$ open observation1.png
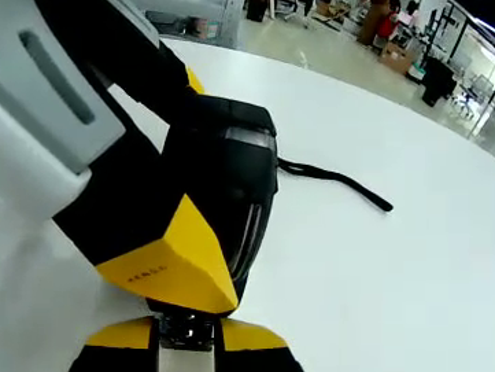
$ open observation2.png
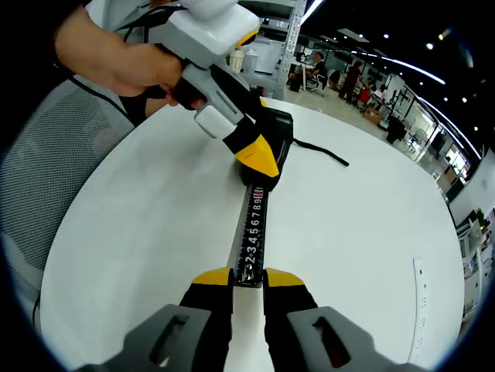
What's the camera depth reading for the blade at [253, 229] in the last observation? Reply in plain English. Approximately 14.8 centimeters.
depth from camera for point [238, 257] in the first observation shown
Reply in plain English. The depth is 9.9 centimeters.
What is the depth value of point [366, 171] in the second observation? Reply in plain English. Depth: 27.8 centimeters.
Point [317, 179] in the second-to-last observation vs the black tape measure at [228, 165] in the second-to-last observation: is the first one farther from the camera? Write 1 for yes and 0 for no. 1
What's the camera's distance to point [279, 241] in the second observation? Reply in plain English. That's 16.4 centimeters.
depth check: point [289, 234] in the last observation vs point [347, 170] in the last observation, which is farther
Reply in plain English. Point [347, 170] in the last observation is the farther one.
